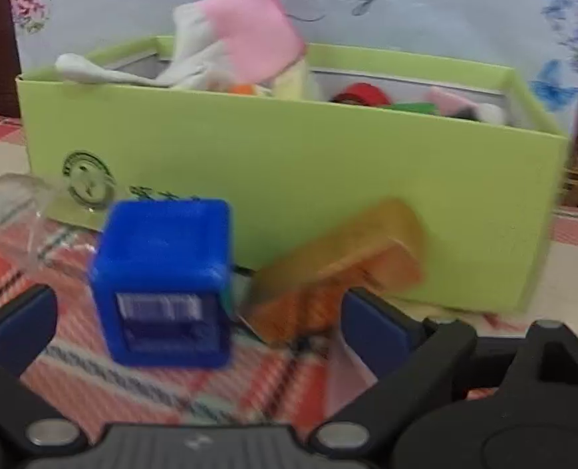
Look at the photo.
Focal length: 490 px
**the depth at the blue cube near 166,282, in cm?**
17.6 cm

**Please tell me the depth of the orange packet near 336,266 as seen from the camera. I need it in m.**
0.194 m

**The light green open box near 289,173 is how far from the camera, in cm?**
21.3 cm

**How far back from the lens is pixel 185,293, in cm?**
17.8 cm

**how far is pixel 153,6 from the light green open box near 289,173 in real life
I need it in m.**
0.227 m

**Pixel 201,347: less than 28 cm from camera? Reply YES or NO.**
YES

